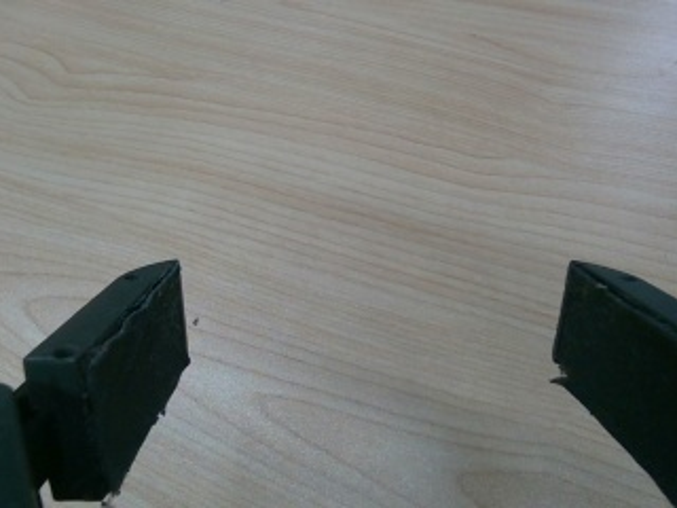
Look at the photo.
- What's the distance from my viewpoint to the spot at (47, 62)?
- 23.9 cm.
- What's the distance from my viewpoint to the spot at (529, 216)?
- 17.5 cm.
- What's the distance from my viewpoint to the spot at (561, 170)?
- 19.0 cm.
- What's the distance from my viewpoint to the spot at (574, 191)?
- 18.3 cm.
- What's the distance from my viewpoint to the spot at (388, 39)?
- 25.1 cm.
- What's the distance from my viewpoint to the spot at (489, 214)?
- 17.6 cm.
